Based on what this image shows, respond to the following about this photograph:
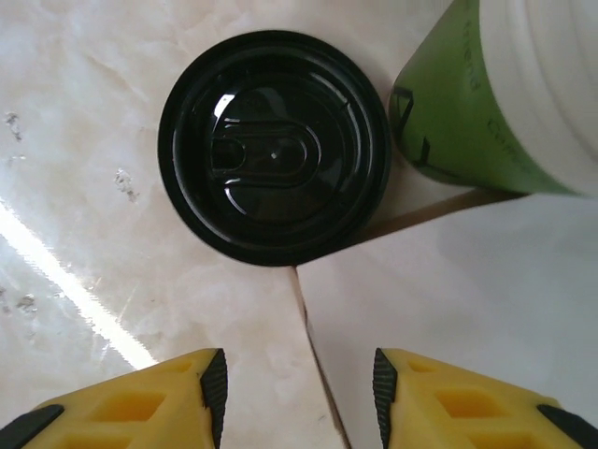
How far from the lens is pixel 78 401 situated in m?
0.065

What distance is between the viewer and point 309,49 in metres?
0.148

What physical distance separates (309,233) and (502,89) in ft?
0.304

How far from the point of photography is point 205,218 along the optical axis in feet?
0.494

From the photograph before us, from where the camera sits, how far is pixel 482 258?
0.195m

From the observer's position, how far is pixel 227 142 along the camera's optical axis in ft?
0.515

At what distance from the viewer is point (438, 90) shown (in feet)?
0.378

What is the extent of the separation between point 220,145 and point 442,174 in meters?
0.095

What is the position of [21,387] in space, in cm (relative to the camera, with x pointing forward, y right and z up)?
(16.7, -12.7, -7.3)

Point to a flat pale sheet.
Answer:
(468, 309)

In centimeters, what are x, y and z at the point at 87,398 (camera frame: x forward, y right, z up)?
(6.6, -3.9, -3.1)

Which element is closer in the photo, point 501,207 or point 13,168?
point 13,168

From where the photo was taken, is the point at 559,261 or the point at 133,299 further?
the point at 559,261

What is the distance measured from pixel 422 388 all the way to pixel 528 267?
0.166m

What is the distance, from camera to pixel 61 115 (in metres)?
0.162

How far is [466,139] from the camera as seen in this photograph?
113 millimetres

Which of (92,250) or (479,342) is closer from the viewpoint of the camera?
(92,250)

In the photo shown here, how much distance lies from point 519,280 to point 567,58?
0.159 m
